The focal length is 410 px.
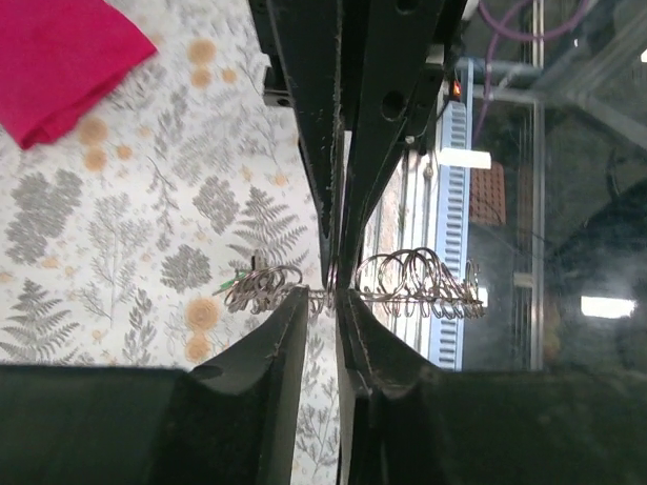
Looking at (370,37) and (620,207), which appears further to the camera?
(620,207)

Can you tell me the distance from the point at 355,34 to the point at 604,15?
2.155 ft

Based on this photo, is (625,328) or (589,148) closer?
(625,328)

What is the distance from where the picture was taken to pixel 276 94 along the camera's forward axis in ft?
0.62

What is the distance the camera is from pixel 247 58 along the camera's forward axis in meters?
0.56

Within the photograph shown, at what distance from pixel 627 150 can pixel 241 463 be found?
0.65m

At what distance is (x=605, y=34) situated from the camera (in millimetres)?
571

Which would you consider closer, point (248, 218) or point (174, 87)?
point (248, 218)

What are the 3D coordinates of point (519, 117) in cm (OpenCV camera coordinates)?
(26.4, -16.9, 54.5)

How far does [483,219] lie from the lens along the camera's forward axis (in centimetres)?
51.5

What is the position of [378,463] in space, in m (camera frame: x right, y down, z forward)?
(0.009, 0.035, 0.064)

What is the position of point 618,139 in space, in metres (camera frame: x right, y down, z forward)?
(0.395, -0.138, 0.538)

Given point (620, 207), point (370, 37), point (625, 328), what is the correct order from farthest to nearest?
point (620, 207)
point (625, 328)
point (370, 37)

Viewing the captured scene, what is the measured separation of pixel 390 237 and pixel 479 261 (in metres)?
0.11

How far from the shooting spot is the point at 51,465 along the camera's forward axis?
0.03 meters

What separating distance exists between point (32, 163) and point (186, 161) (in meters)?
0.20

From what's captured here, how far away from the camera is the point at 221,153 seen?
0.53 m

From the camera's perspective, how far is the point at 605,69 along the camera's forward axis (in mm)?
559

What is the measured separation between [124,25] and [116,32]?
1.4cm

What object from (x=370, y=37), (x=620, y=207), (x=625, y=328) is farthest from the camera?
(x=620, y=207)

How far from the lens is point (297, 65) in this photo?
0.420 ft

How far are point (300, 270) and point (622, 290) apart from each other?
0.40 metres

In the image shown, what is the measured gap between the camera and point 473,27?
573mm
